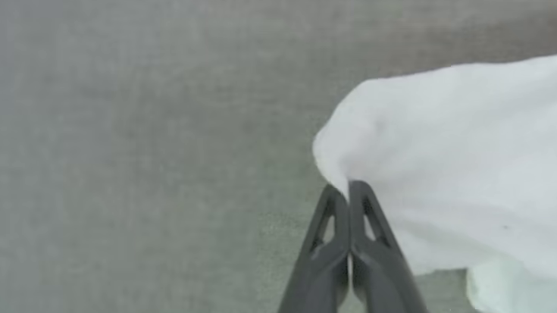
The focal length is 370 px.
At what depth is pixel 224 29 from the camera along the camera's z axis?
207 millimetres

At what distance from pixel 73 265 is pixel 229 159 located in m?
0.118

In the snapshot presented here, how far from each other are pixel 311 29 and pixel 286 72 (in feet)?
0.083

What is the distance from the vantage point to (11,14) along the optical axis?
188 mm

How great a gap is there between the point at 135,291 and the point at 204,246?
0.051 m

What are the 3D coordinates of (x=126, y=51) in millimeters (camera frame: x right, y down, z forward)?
(-85, -60, 230)

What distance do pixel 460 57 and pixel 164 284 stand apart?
0.190 metres

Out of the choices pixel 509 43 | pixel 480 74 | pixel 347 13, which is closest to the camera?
pixel 480 74

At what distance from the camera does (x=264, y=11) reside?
0.198 meters

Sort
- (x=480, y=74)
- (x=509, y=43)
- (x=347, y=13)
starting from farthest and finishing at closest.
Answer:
(x=347, y=13)
(x=509, y=43)
(x=480, y=74)

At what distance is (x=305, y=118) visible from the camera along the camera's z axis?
0.612 feet

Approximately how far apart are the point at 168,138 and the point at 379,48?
0.401 ft

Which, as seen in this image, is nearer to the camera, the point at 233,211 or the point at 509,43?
the point at 509,43

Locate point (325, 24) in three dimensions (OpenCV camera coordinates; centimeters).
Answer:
(2.3, -6.6, 18.5)

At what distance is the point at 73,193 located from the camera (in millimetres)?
245

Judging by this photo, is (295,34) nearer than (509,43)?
No

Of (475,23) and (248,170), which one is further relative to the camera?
(248,170)

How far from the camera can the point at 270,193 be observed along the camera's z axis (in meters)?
0.193

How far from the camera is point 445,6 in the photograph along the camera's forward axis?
0.162m

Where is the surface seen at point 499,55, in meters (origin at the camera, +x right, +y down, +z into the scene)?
(0.098, -0.045, 0.152)

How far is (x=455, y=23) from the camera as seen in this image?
16.0 cm

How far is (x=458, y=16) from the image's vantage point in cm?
16.0

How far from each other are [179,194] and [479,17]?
0.175 metres
